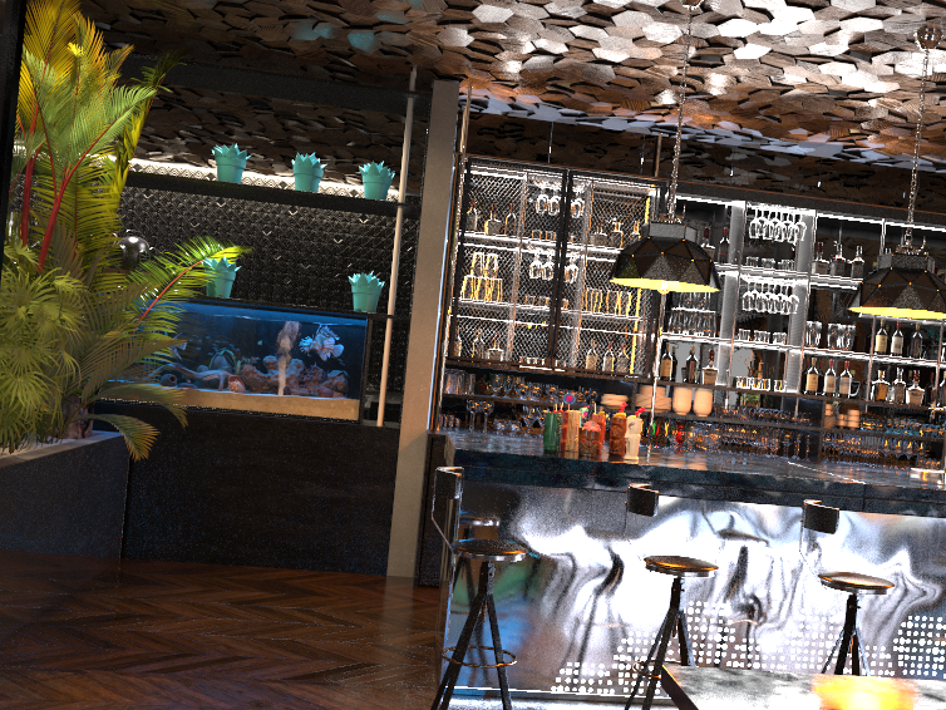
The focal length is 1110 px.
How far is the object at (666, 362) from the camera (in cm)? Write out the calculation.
Opposite edges: (667, 344), (662, 380)
Physical size ~ 28.6 cm
Size in pixels = sqrt((667 - 662)**2 + (380 - 344)**2) = 36 px
Distance = focal length * physical size / size in pixels = 1110 * 28.6 / 36 = 881.8 cm
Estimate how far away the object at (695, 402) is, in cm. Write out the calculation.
Opposite edges: (671, 400), (713, 400)
Physical size ~ 31.7 cm
Size in pixels = 713 - 671 = 42 px
Distance = focal length * physical size / size in pixels = 1110 * 31.7 / 42 = 837.8 cm
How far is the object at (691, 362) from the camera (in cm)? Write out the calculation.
Opposite edges: (692, 345), (687, 383)
Physical size ~ 29.5 cm
Size in pixels = sqrt((692 - 687)**2 + (383 - 345)**2) = 38 px
Distance = focal length * physical size / size in pixels = 1110 * 29.5 / 38 = 861.7 cm
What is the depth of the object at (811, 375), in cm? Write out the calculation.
Opposite edges: (813, 359), (811, 394)
Physical size ~ 27.8 cm
Size in pixels = sqrt((813 - 811)**2 + (394 - 359)**2) = 35 px
Distance = focal length * physical size / size in pixels = 1110 * 27.8 / 35 = 881.7 cm
